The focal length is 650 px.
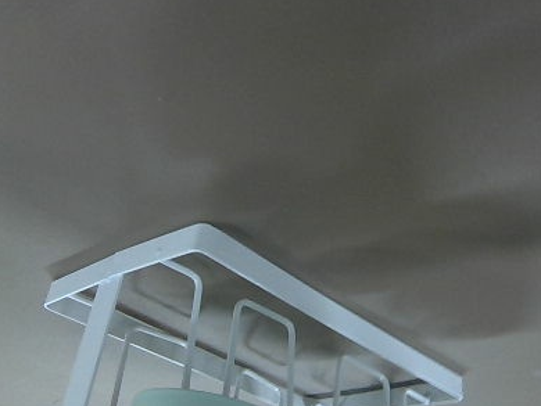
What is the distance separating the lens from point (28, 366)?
0.516m

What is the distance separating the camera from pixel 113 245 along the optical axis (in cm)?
32.4

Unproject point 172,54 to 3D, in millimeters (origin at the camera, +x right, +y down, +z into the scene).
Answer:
(-31, -47, 205)

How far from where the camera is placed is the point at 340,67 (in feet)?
0.653

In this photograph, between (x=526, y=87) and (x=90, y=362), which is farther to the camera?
(x=90, y=362)

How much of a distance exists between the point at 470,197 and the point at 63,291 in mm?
222

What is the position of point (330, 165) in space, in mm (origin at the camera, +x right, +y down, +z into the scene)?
(23, -14, 243)

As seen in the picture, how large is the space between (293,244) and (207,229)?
0.133 ft

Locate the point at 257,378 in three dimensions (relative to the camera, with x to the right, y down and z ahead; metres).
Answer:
(-0.008, 0.115, 0.427)

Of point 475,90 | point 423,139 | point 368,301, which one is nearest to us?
point 475,90

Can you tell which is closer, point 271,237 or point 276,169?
point 276,169

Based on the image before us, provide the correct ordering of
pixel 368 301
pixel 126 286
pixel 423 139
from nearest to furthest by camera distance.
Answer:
pixel 423 139, pixel 368 301, pixel 126 286

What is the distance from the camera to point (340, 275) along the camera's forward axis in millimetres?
317

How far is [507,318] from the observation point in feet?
1.089

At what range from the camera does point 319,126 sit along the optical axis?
224mm

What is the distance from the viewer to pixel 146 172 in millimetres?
265

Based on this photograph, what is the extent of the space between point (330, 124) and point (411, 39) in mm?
47

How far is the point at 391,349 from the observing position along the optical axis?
14.40 inches

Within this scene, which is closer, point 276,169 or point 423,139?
point 423,139

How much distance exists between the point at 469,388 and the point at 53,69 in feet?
1.103

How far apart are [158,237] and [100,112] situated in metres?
0.088

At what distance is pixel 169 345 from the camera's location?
41.6cm
